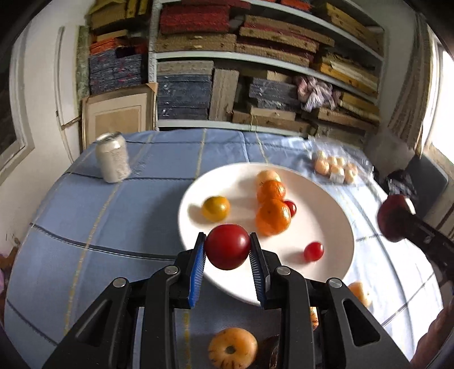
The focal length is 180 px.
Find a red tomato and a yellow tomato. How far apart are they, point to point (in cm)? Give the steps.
Red tomato: pixel (227, 246), depth: about 10.4 cm
Yellow tomato: pixel (215, 209), depth: about 22.4 cm
Gap across the image: about 2.0 cm
Depth gap = 22.4 - 10.4 = 12.0 cm
Straight-line distance = sqrt(gap across the image^2 + depth gap^2) = sqrt(2.0^2 + 12.0^2) = 12.2 cm
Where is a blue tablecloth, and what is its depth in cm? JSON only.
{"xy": [113, 216], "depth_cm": 23.4}
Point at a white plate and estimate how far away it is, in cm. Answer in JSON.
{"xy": [334, 226], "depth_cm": 23.9}
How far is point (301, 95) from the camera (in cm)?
101.9
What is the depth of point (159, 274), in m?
0.075
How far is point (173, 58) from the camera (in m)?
0.899
